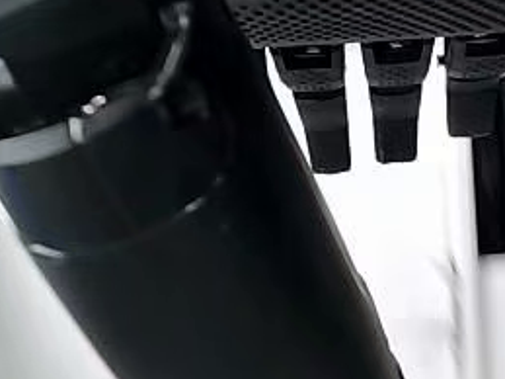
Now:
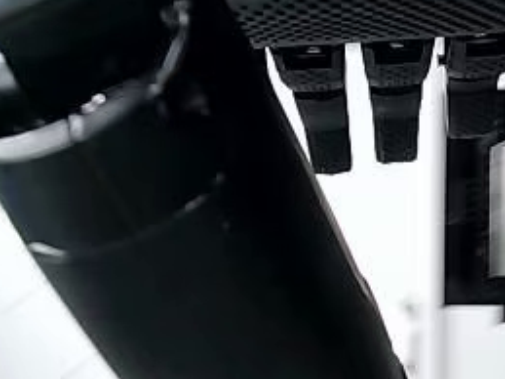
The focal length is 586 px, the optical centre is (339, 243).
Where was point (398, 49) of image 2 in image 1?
on the gripper
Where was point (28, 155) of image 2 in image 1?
on the gripper
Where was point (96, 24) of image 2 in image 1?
on the gripper
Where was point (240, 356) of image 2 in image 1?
on the gripper
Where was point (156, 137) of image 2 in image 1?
on the gripper
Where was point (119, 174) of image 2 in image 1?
on the gripper
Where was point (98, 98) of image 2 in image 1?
on the gripper
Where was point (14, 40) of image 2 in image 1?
on the gripper
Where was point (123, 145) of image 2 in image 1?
on the gripper
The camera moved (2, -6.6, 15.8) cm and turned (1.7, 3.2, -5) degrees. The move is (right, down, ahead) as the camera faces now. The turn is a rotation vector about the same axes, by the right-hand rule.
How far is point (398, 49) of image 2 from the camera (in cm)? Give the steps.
Same point in image 1: it moves with the camera, so can't triangulate
Depth by eye: about 13.1 cm
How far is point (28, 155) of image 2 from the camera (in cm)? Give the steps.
Same point in image 1: it moves with the camera, so can't triangulate
Depth by eye: about 5.3 cm
